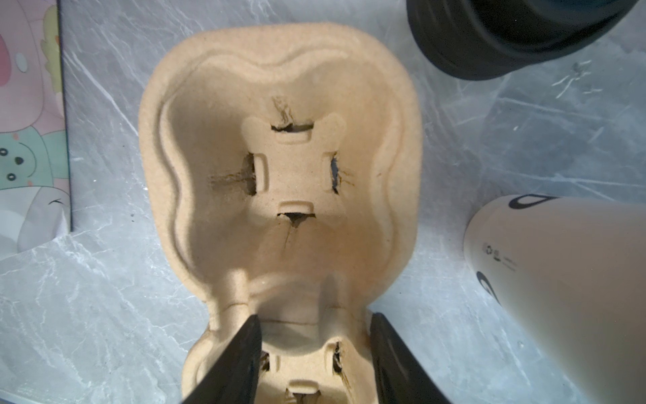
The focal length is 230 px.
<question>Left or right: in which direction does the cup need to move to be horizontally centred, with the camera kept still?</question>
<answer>left</answer>
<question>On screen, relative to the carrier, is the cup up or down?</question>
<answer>down</answer>
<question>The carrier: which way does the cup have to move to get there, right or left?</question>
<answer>left</answer>
